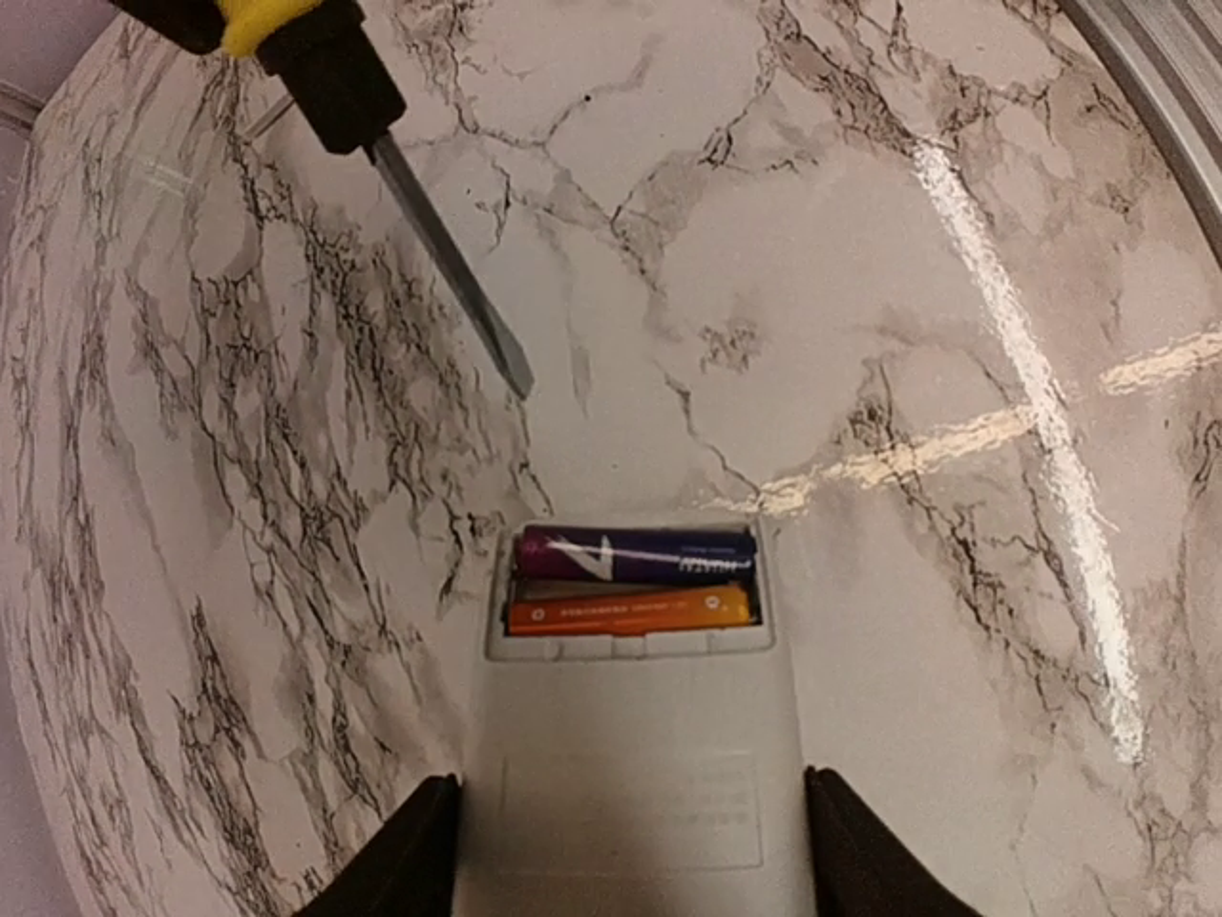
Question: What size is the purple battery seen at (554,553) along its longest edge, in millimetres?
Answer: Approx. 43 mm

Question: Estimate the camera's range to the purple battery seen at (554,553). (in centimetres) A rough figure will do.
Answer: Approx. 12 cm

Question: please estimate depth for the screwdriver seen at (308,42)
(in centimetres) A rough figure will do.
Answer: Approx. 6 cm

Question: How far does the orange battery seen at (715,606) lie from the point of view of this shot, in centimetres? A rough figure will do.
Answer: Approx. 11 cm

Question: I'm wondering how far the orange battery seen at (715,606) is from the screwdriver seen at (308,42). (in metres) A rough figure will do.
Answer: Approx. 0.10 m

